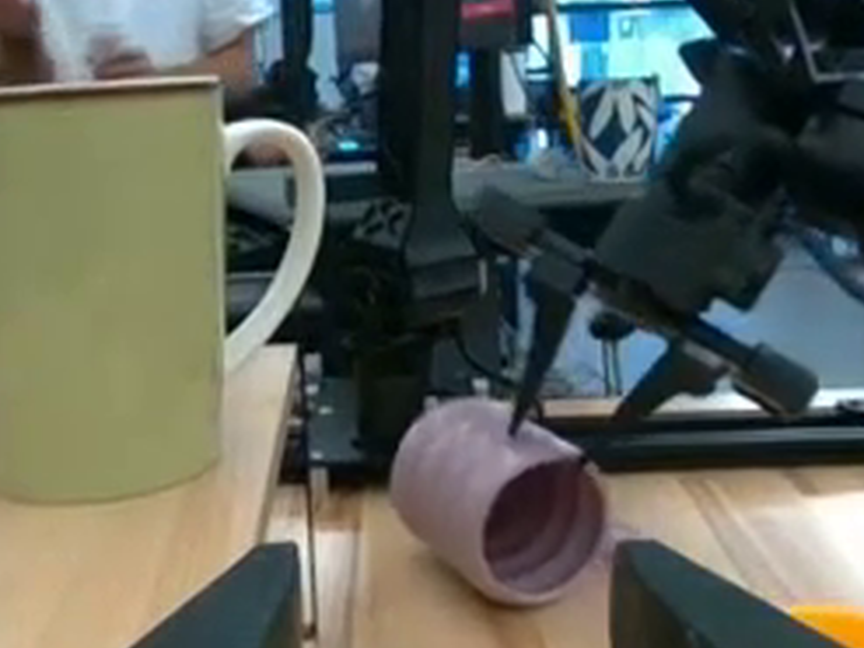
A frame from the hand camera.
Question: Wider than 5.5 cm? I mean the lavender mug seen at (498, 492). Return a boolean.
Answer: true

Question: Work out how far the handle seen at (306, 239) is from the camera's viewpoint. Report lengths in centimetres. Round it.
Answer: 39 cm.

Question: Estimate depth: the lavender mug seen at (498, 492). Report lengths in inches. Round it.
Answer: About 21 in.

